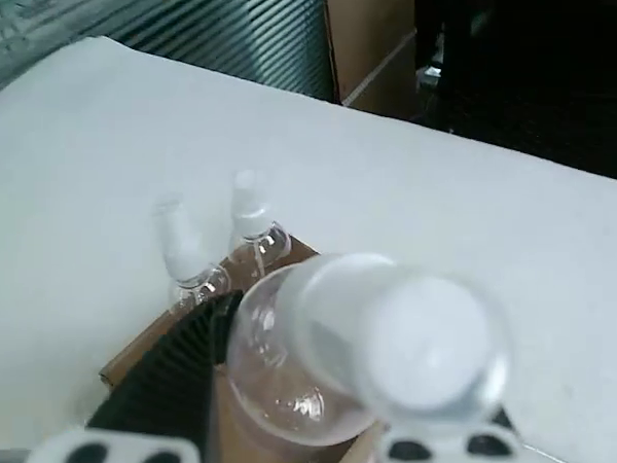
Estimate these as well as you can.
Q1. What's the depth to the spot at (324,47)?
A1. roughly 109.0 cm

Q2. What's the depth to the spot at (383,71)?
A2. roughly 116.2 cm

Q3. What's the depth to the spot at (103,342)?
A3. roughly 37.0 cm

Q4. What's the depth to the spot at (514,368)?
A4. roughly 32.3 cm

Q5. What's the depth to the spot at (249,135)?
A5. roughly 50.9 cm

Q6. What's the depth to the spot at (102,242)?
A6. roughly 43.3 cm

